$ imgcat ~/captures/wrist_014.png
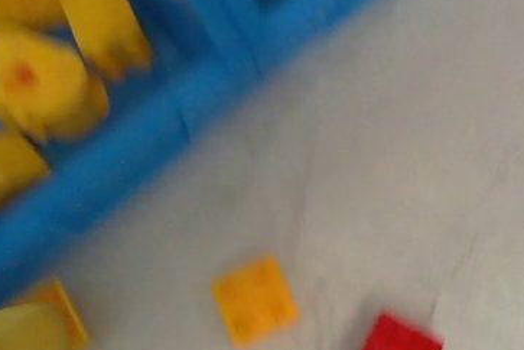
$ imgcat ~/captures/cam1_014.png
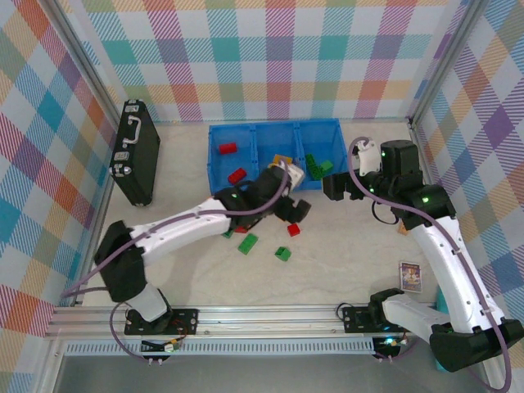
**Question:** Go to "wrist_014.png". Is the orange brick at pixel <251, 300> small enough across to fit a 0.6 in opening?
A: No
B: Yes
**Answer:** A

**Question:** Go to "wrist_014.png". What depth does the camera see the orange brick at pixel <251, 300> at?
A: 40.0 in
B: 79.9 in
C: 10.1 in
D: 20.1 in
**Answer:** C

